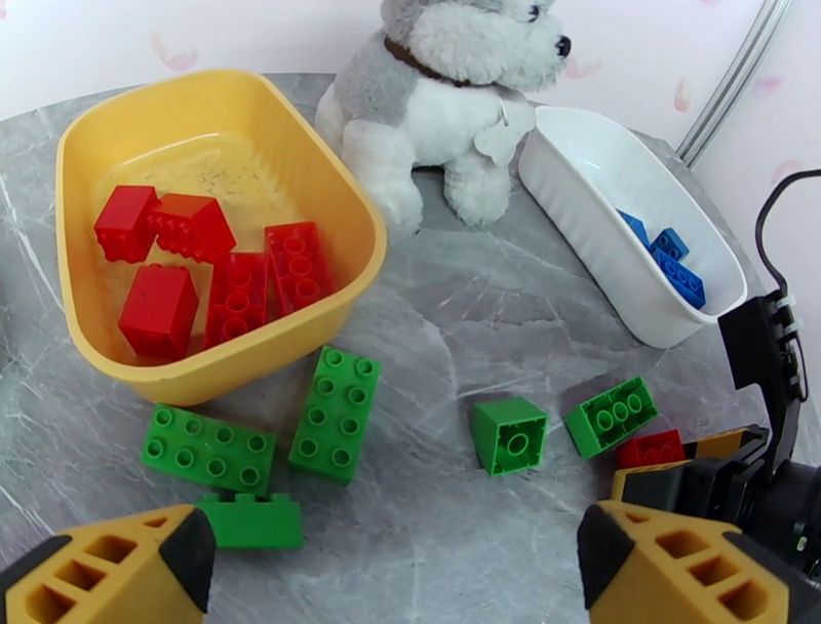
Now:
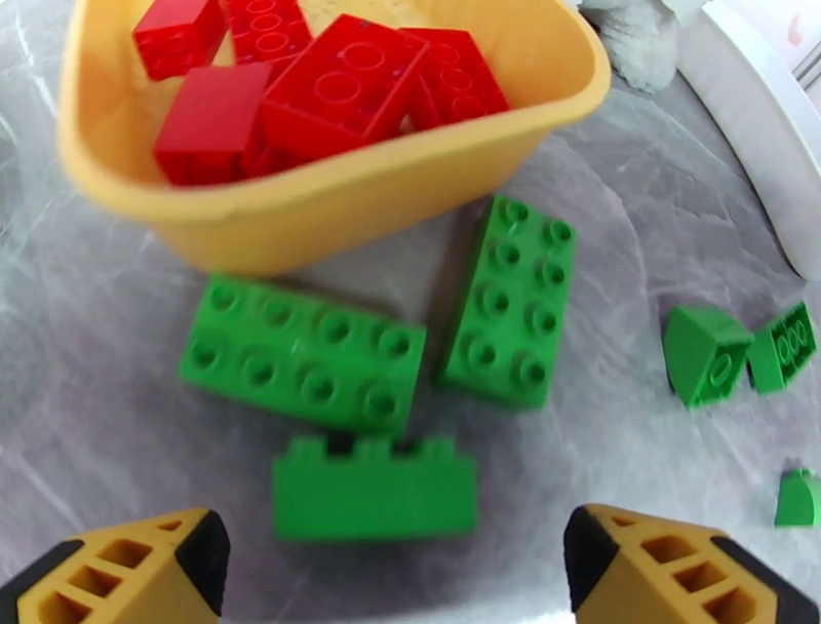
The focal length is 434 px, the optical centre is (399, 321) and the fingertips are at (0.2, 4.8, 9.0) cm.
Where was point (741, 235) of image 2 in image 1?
[572, 330]
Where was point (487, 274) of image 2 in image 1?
[313, 399]
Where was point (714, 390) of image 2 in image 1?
[520, 460]
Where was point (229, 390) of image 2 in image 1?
[169, 469]
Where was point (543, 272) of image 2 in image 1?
[349, 396]
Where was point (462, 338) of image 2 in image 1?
[296, 438]
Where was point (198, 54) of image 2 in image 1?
[137, 250]
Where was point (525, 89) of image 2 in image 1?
[349, 264]
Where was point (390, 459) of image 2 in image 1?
[252, 503]
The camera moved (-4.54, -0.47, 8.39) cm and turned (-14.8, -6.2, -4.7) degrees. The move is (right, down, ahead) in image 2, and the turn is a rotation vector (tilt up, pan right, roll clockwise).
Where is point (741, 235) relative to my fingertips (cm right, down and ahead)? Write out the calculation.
Match in image 1: (572, 330)
Lens distortion: too large to triangulate
Depth by eye ≈ 18.5 cm
Right of the camera ≈ 20.2 cm
Down from the camera ≈ -5.1 cm
Offset = (right, down, depth) - fingertips = (20.2, -5.1, 18.5) - (0.2, 4.8, 9.0) = (20.0, -9.9, 9.5) cm
Would closing now pinch that exact spot? no
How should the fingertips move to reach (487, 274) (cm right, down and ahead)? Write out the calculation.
Match in image 1: (313, 399)
Lens distortion: small
Corrected for the turn = (313, 399) rotated by (14.8, 6.2, 4.7) degrees = (360, 280)
Parallax in x = 360 - 487 = -127 px
Pixels from centre = 360 - 399 = -39 px
Depth = (focal length · move right - pixels from centre · move ahead) / parallax = (434 · (-4.54) - (-39) · 8.39) / (-127) = (-1970.36 - (-327.21)) / (-127) = -1643.15 / (-127) = 12.9 cm
Right of the camera = (x - centre x) · depth / focal length = (487 - 399) · 12.9 / 434 = 2.6 cm
Down from the camera = (y - centre y) · depth / focal length = (274 - 321) · 12.9 / 434 = -1.4 cm
Offset = (right, down, depth) - fingertips = (2.6, -1.4, 12.9) - (0.2, 4.8, 9.0) = (2.4, -6.2, 3.9) cm
Would closing now pinch that exact spot? no
